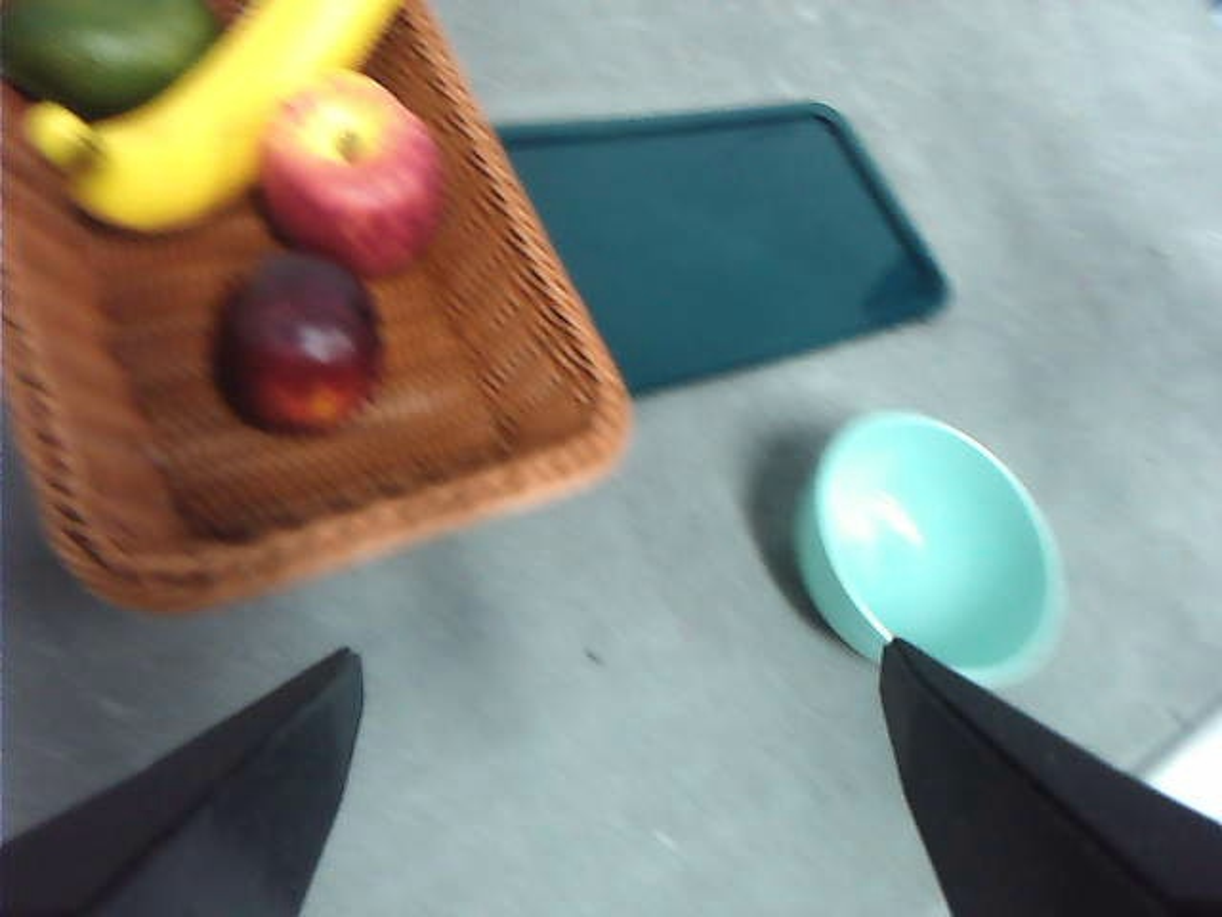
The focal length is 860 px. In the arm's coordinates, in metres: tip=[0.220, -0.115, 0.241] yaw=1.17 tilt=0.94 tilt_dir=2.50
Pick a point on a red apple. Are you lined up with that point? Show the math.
Red apple: pixel (352, 172)
Where the gripper would land if lowered straight down: (430, 863)
Error right in the image: about -0.067 m
Error up in the image: about 0.226 m
Image right, in the arm's axes = (cos(yaw), sin(yaw)) = (cos(1.17), sin(1.17)) = (0.390, 0.921)
Image up, in the arm's axes = (-sin(yaw), cos(yaw)) = (-0.921, 0.390)
Move = error right * image right + error up * image up = -0.067 * (0.390, 0.921) + 0.226 * (-0.921, 0.390) = (-0.234, 0.026) m
Goal = tip + move = (0.220, -0.115) + (-0.234, 0.026) = (-0.014, -0.089) m
Length of the move = sqrt((-0.234)^2 + 0.026^2) = 0.235 m
Lined up (within 0.02 m)? 0.235 >= 0.02, so no
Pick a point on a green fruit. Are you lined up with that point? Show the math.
Green fruit: pixel (98, 41)
Where the gripper would land if lowered straight down: (430, 863)
Error right in the image: about -0.170 m
Error up in the image: about 0.272 m
Image right, in the arm's axes = (cos(yaw), sin(yaw)) = (cos(1.17), sin(1.17)) = (0.390, 0.921)
Image up, in the arm's axes = (-sin(yaw), cos(yaw)) = (-0.921, 0.390)
Move = error right * image right + error up * image up = -0.170 * (0.390, 0.921) + 0.272 * (-0.921, 0.390) = (-0.317, -0.050) m
Goal = tip + move = (0.220, -0.115) + (-0.317, -0.050) = (-0.097, -0.165) m
Length of the move = sqrt((-0.317)^2 + (-0.050)^2) = 0.321 m
Lined up (within 0.02 m)? 0.321 >= 0.02, so no
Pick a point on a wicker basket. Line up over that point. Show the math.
Wicker basket: pixel (554, 363)
Where the gripper would land if lowered straight down: (430, 863)
Error right in the image: about 0.020 m
Error up in the image: about 0.180 m
Image right, in the arm's axes = (cos(yaw), sin(yaw)) = (cos(1.17), sin(1.17)) = (0.390, 0.921)
Image up, in the arm's axes = (-sin(yaw), cos(yaw)) = (-0.921, 0.390)
Move = error right * image right + error up * image up = 0.020 * (0.390, 0.921) + 0.180 * (-0.921, 0.390) = (-0.158, 0.089) m
Goal = tip + move = (0.220, -0.115) + (-0.158, 0.089) = (0.062, -0.026) m
Length of the move = sqrt((-0.158)^2 + 0.089^2) = 0.181 m
Lined up before the move (within 0.02 m)? 0.181 >= 0.02, so no
